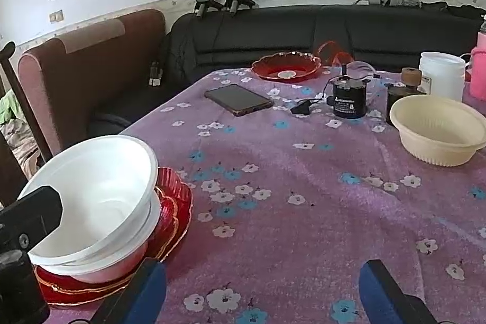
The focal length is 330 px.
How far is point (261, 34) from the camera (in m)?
1.534
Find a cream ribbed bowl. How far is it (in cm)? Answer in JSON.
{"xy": [441, 132], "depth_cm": 43.1}
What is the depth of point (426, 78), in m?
0.468
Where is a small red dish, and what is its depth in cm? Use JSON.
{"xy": [288, 68], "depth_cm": 76.8}
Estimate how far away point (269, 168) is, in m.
0.415
